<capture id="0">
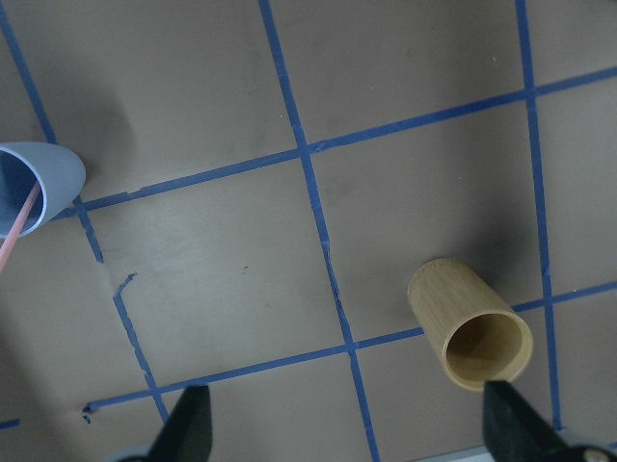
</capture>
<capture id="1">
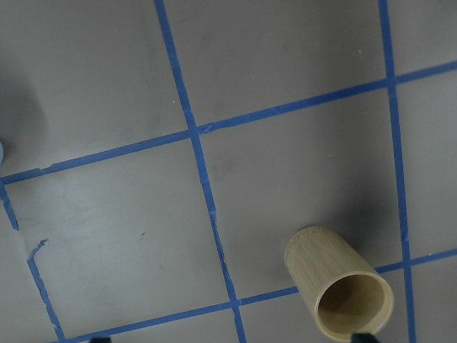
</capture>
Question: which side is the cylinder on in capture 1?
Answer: right

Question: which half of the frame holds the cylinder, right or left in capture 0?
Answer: right

